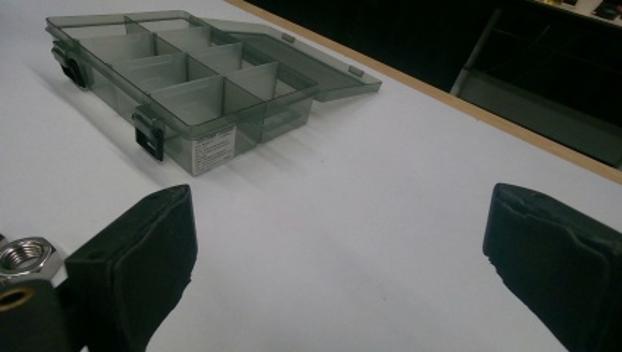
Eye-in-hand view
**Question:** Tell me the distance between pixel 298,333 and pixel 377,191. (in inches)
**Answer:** roughly 5.1 inches

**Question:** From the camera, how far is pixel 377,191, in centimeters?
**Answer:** roughly 24.9 centimeters

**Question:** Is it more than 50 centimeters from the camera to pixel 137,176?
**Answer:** no

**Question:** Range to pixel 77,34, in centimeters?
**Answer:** roughly 27.4 centimeters

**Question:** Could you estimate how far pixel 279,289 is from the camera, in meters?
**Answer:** roughly 0.169 meters

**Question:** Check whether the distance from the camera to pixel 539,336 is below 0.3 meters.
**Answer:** yes

